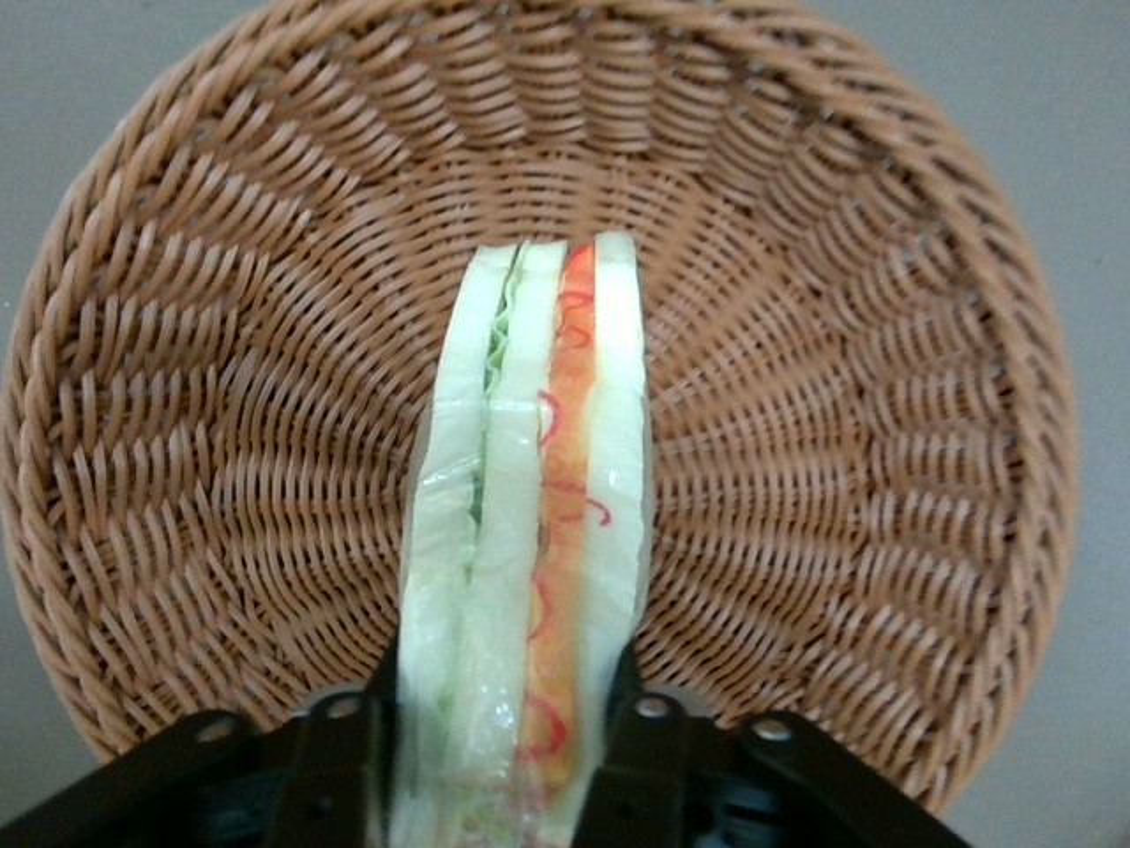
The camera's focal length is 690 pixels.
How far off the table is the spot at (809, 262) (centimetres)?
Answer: ~1.7 cm
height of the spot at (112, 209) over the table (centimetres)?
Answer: ~5.5 cm
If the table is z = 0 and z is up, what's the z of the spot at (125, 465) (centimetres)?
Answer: ~3.4 cm
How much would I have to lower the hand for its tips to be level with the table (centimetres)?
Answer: ~8.2 cm
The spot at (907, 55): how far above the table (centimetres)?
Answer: ~0.0 cm
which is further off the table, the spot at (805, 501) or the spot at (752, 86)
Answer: The spot at (752, 86)
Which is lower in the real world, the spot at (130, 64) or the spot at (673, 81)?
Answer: The spot at (130, 64)
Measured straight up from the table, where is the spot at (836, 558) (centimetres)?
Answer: ~1.6 cm
